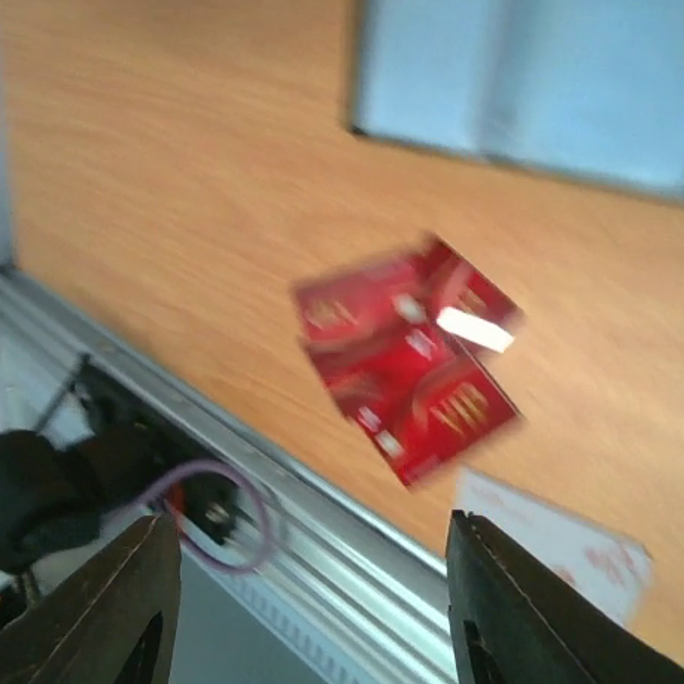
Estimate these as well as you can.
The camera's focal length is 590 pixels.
If this photo were flipped vertically, would the red vip card at (456, 406) appear on the left or right side of the gripper?
A: right B: left
A: right
If the white credit card at (605, 565) and the red vip card at (456, 406) were both pushed rightward across the camera's view, which of the white credit card at (605, 565) or the red vip card at (456, 406) would be in the lead?
A: the white credit card B: the red vip card
A: the white credit card
Should a rope on the white credit card at (605, 565) be pulled leftwards to centre it in the frame?
A: no B: yes
B: yes
